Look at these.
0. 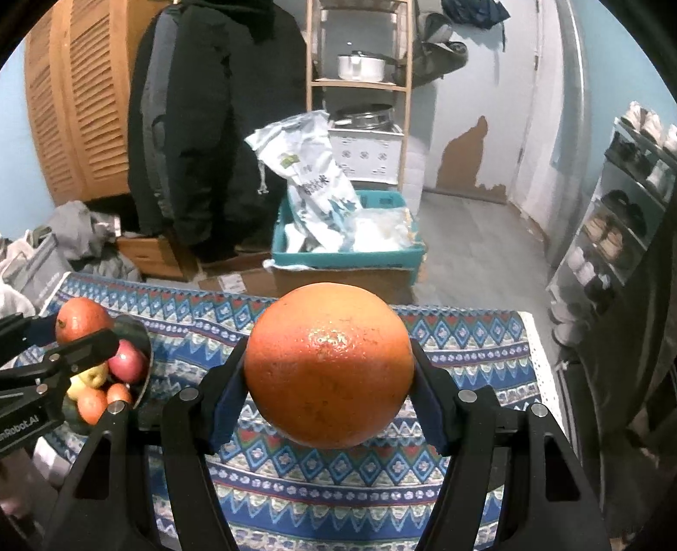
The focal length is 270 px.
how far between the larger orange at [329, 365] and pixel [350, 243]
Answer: 55.7 centimeters
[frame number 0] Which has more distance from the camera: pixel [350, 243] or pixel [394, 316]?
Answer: pixel [350, 243]
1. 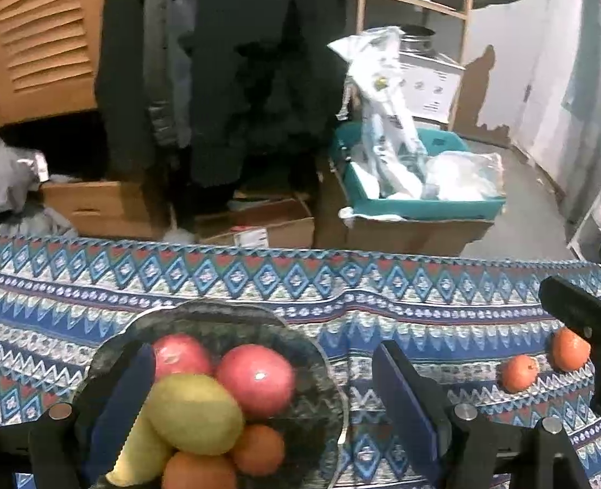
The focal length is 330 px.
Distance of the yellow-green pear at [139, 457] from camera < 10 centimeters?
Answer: nope
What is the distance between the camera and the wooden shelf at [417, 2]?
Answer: 61.6 centimeters
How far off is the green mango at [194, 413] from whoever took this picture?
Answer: 19.9 centimeters
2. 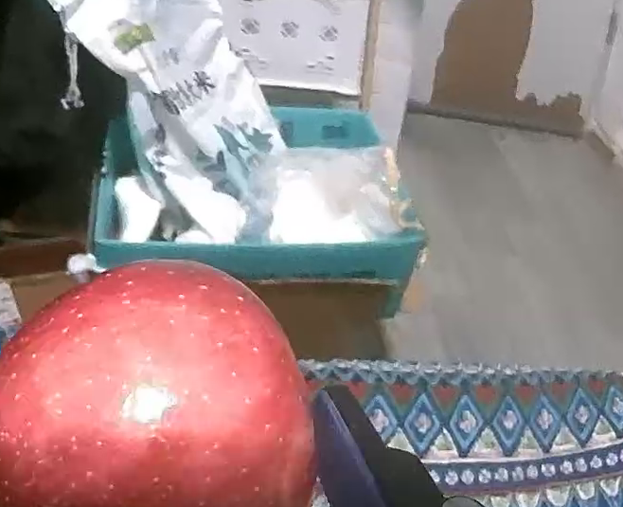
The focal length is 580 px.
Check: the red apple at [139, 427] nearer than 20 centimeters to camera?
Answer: yep
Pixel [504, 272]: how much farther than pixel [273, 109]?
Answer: 44.9 centimeters
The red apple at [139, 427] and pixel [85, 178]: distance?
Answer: 68.3 centimeters
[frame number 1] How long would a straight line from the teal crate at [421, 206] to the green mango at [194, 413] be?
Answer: 51.8 centimeters
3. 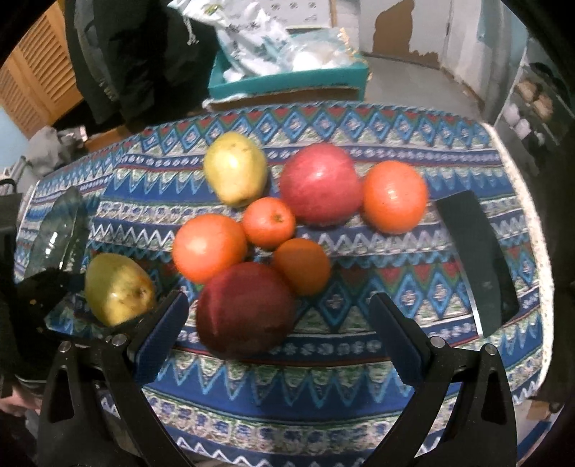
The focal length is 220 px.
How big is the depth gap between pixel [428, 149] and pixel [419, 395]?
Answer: 18.2 centimeters
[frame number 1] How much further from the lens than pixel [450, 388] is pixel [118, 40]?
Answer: 12.3 centimeters
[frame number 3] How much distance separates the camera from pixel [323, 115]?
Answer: 25.1 centimeters
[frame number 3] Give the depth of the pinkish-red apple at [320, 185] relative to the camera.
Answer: 16.2 centimeters
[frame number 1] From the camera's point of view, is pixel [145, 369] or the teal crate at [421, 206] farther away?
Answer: the teal crate at [421, 206]
